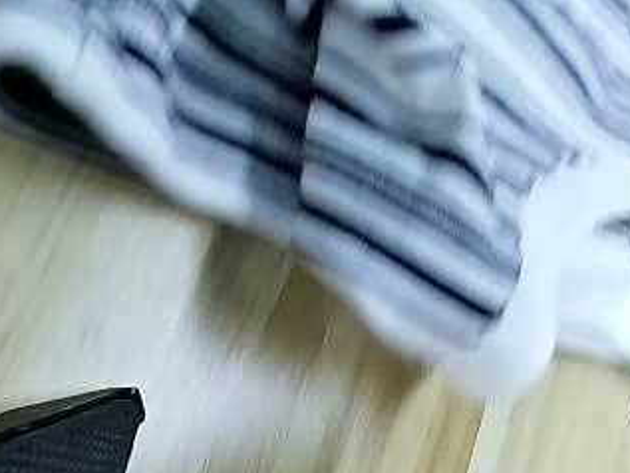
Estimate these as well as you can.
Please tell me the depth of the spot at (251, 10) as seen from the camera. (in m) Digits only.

0.126

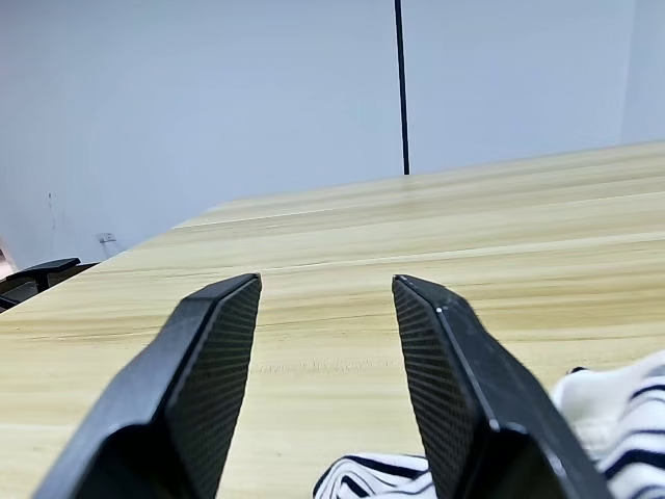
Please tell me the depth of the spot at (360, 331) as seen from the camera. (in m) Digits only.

0.226

